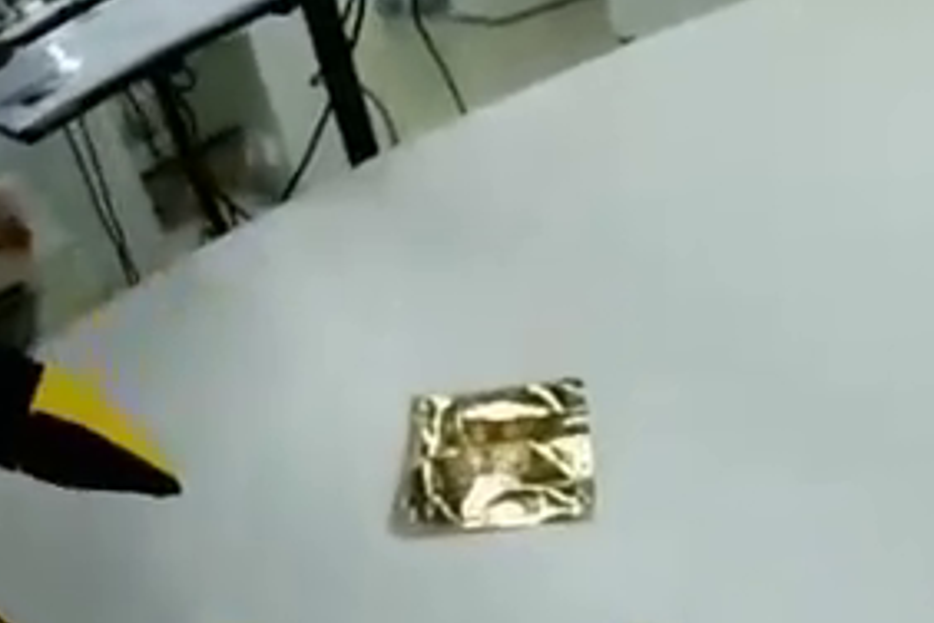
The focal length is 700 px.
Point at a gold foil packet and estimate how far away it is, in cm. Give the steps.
Position in the image: (498, 458)
Edges: (406, 469), (590, 447)
Size in the image = √((590 - 406)² + (469 - 447)²) = 185 px
Real size ≈ 6.3 cm
Depth = focal length × real size / size in the image = 700 × 6.3 / 185 = 23.8 cm
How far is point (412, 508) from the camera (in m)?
0.224
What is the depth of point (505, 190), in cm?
38.2
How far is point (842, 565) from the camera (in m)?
0.169
